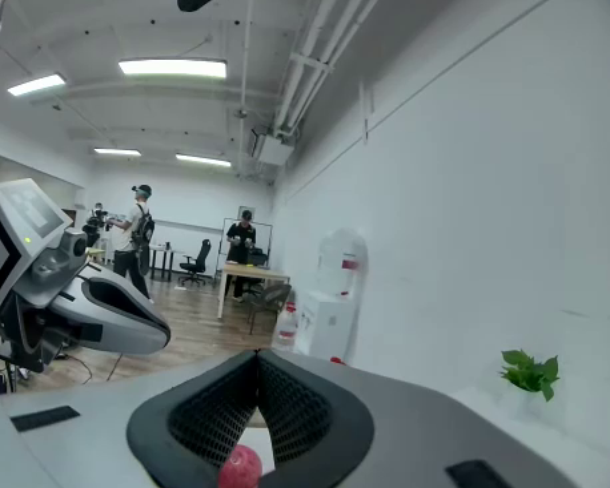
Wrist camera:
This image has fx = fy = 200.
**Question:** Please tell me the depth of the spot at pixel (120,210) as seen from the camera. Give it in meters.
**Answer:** 3.79

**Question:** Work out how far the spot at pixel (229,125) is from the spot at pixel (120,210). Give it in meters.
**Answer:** 3.61

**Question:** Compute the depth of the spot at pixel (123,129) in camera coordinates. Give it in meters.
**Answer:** 2.96

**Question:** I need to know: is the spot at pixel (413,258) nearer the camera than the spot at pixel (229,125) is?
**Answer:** yes

